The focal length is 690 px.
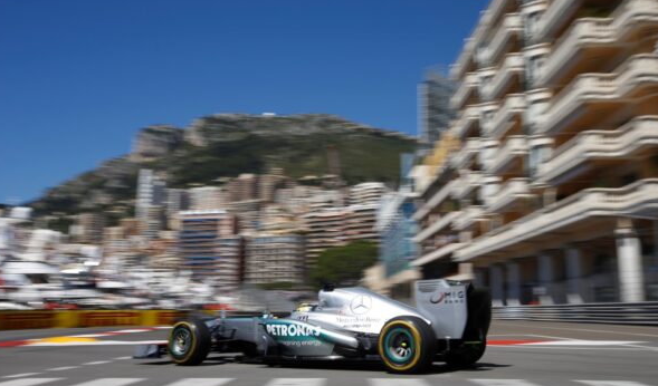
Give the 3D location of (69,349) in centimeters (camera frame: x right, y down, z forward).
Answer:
(-552, 334, 1478)

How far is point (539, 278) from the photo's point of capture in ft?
128

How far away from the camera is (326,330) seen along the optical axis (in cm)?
866

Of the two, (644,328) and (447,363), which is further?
(644,328)

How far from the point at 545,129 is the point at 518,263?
40.1ft

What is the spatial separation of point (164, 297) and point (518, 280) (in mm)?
42751

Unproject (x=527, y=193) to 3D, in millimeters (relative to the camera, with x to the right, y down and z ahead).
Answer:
(10996, 32, 38105)

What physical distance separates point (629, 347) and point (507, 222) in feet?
103

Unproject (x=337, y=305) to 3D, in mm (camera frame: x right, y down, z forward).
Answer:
(115, 1437, 8842)

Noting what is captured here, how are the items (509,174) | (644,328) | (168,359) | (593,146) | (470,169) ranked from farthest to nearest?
(470,169) → (509,174) → (593,146) → (644,328) → (168,359)

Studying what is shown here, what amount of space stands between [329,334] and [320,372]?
19.3 inches

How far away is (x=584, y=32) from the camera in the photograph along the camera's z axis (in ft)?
95.5

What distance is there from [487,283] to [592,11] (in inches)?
995

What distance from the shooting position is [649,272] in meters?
25.9

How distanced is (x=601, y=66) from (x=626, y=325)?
13.2 m

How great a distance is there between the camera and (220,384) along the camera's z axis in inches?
292

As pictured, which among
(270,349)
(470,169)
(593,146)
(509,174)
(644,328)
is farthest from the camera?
(470,169)

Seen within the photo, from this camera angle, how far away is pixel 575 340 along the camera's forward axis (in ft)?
51.1

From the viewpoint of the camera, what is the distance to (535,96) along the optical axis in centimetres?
3595

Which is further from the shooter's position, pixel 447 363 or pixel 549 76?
pixel 549 76

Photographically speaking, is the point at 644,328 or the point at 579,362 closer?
the point at 579,362

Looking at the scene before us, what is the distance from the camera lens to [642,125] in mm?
25786

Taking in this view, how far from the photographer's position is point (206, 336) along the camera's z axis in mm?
9564
